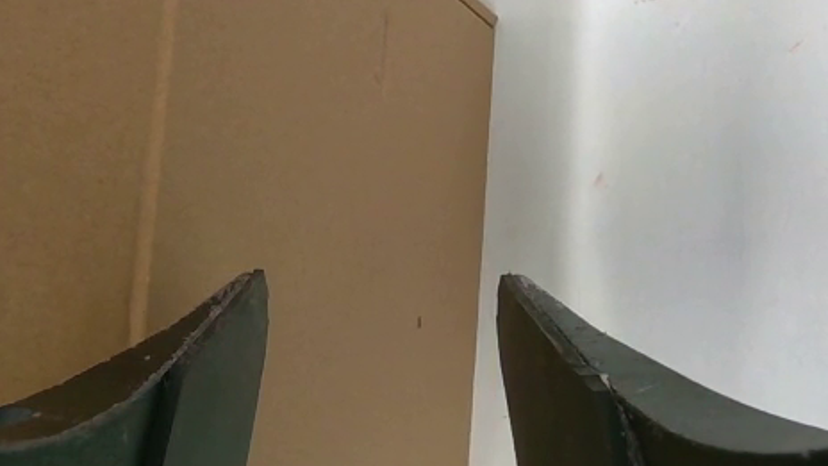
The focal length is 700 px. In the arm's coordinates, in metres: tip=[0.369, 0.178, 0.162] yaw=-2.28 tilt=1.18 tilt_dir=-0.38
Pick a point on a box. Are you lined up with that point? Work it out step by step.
Box: at (75, 43)
Where the gripper would land if it went straight down: (623, 308)
Gap right in the picture ≈ -0.041 m
Gap up in the picture ≈ 0.049 m
Picture right, in the arm's axes = (cos(yaw), sin(yaw)) = (cos(-2.28), sin(-2.28)) = (-0.651, -0.759)
Picture up, in the arm's axes = (-sin(yaw), cos(yaw)) = (0.759, -0.651)
Move = gap right × picture right + gap up × picture up = -0.041 × (-0.651, -0.759) + 0.049 × (0.759, -0.651) = (0.064, -0.001) m
New position = tip + move = (0.369, 0.178) + (0.064, -0.001) = (0.433, 0.177) m
Length of the move = √(0.064² + (-0.001)²) = 0.064 m
Lined up (within 0.02 m)? 0.064 ≥ 0.02, so no
